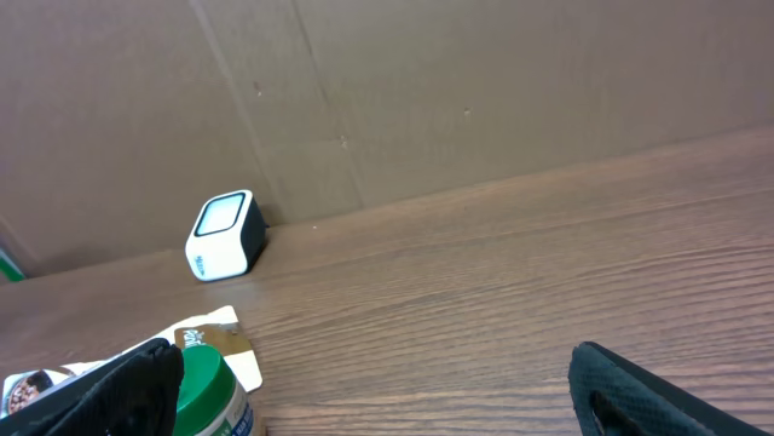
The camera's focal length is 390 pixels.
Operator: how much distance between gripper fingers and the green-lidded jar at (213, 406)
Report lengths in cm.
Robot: 21.3 cm
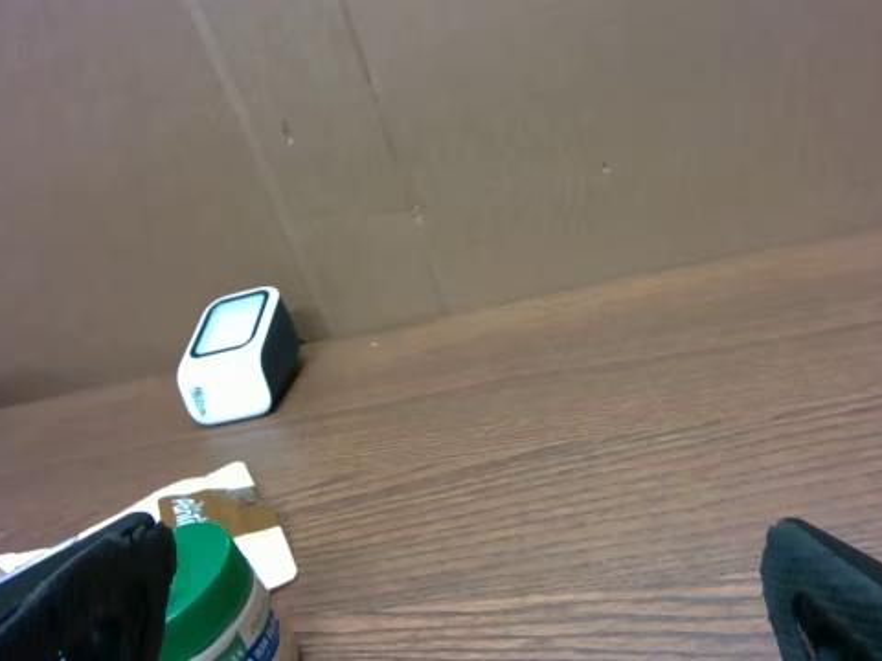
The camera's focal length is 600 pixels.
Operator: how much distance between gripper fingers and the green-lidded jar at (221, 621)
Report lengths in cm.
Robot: 21.4 cm
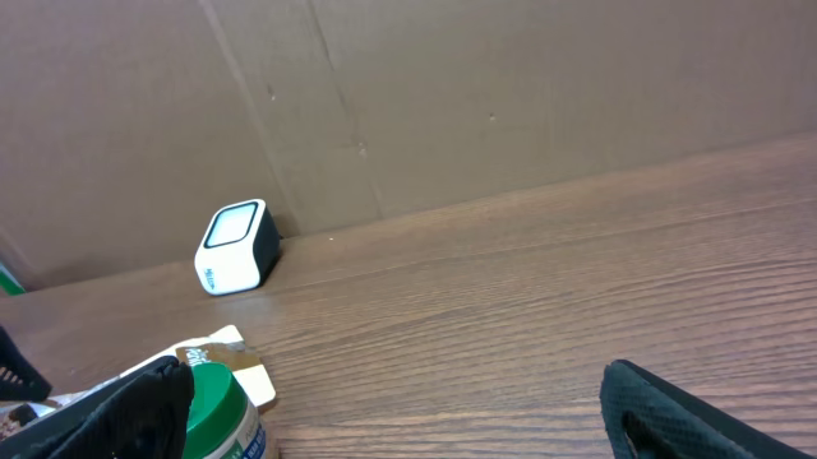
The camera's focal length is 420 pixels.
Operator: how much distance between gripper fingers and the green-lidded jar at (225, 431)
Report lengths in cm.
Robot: 21.4 cm
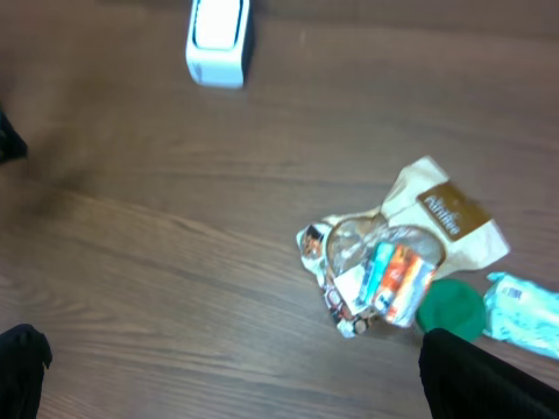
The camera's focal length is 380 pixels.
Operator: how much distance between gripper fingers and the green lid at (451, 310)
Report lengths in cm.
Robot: 36.5 cm
